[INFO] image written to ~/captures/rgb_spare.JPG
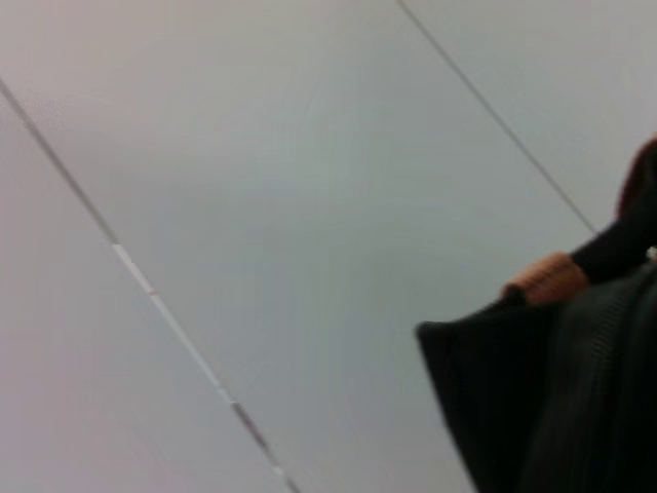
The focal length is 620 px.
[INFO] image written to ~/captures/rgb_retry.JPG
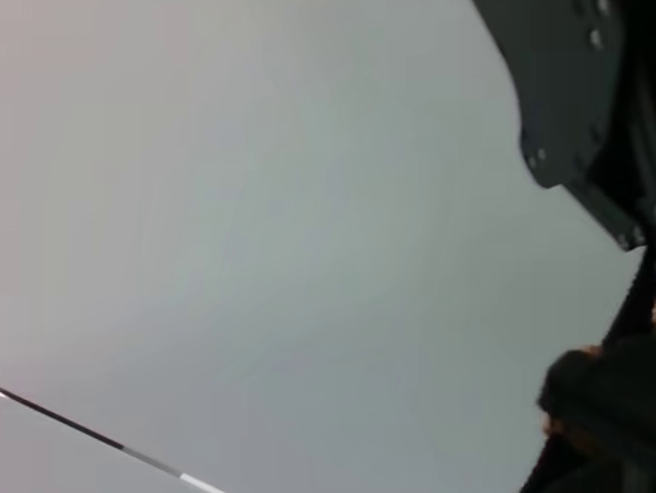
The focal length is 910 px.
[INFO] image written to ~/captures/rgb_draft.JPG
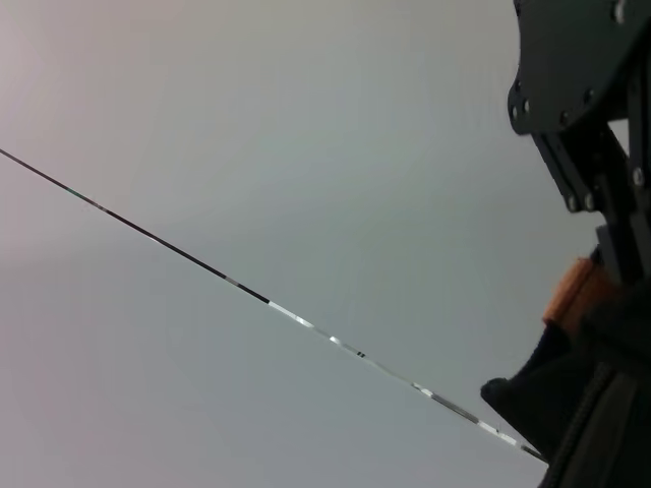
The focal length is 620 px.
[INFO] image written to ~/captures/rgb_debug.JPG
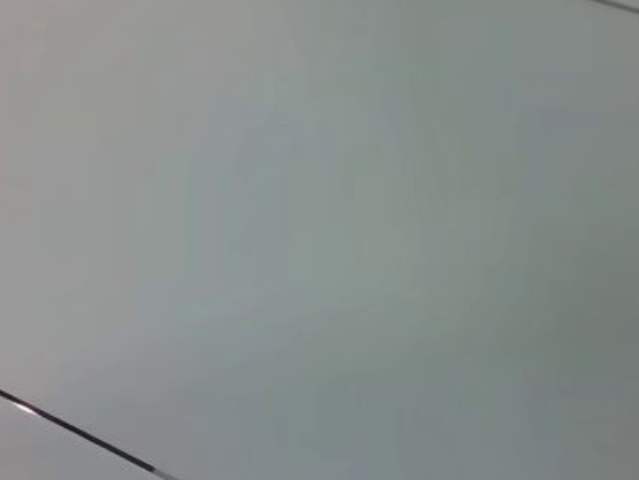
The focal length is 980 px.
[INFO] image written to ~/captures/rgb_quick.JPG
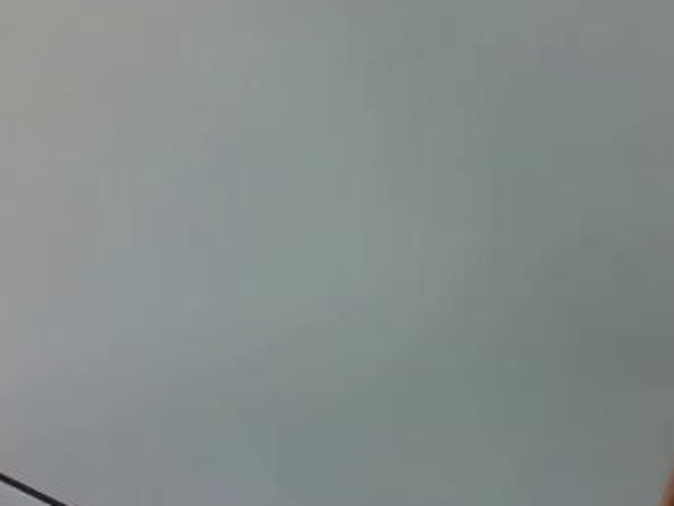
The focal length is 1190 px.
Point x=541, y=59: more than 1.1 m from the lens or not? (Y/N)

N

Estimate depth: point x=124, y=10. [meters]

The depth at point x=124, y=10 is 0.721 m.

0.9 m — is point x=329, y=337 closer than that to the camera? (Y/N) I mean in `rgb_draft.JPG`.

Y

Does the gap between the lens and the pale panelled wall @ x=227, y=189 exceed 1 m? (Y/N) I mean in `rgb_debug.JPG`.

N

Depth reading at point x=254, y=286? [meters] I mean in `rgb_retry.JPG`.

The range from the camera to point x=254, y=286 is 0.626 m.

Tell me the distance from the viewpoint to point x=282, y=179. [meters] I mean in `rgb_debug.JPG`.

The camera sees point x=282, y=179 at a depth of 0.669 m.

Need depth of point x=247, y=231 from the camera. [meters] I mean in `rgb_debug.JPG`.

The picture puts point x=247, y=231 at a depth of 0.659 m.

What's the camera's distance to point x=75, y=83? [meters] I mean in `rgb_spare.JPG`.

In camera coordinates, point x=75, y=83 has a depth of 0.567 m.

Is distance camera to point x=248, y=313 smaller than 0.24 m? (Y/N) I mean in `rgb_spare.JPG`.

N

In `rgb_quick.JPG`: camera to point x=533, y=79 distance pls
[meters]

In camera coordinates, point x=533, y=79 has a depth of 0.667 m.

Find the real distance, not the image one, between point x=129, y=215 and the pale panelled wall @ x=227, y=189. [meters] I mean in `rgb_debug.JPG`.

The direct distance between point x=129, y=215 and the pale panelled wall @ x=227, y=189 works out to 0.071 m.

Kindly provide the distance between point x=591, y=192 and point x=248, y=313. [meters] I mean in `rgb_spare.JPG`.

distance from point x=591, y=192 to point x=248, y=313 is roughly 0.404 m

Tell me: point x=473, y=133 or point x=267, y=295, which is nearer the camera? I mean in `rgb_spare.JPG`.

Of point x=473, y=133 and point x=267, y=295, the shallower in depth is point x=267, y=295.

